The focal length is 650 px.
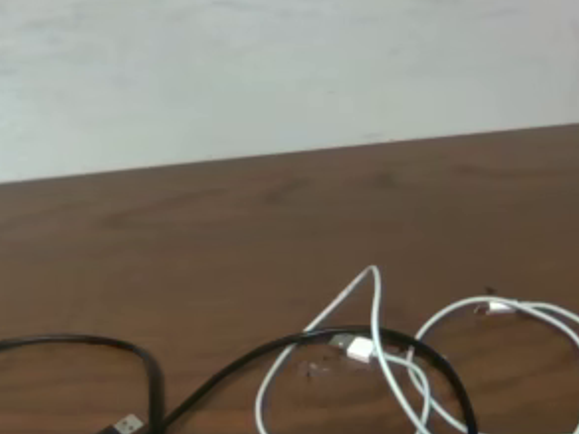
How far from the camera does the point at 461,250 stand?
17.48 inches

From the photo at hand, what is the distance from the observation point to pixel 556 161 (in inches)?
21.87

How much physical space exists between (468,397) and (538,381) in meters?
0.038

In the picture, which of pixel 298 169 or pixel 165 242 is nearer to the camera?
pixel 165 242

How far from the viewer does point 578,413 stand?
0.307 meters

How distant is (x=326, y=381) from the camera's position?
0.341m

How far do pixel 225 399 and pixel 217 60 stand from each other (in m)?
0.335

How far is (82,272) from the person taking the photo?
45.9 cm

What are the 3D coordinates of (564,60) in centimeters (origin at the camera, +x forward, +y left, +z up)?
(59.3, -24.6, 14.0)

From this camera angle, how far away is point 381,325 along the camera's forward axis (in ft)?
1.247

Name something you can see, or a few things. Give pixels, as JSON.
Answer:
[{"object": "white cable", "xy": [373, 341]}]

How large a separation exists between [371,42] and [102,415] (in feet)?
1.286

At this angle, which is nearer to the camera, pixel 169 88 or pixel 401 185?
pixel 401 185

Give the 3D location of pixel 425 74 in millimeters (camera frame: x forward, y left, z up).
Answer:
(590, -121, 127)

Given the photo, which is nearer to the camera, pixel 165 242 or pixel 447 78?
pixel 165 242

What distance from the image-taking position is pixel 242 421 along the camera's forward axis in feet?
1.051

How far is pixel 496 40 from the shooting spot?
58.0 centimetres

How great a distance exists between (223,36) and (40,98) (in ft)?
0.573
